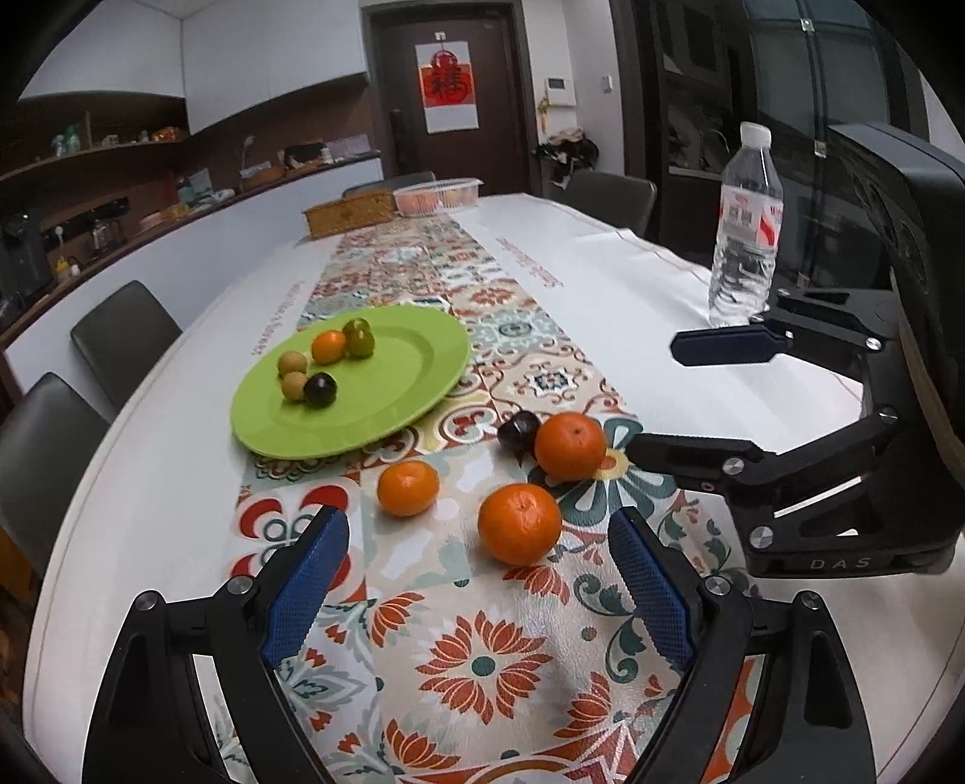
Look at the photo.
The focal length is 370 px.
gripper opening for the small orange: 3.5 cm.
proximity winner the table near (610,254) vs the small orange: The small orange.
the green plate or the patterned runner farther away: The green plate.
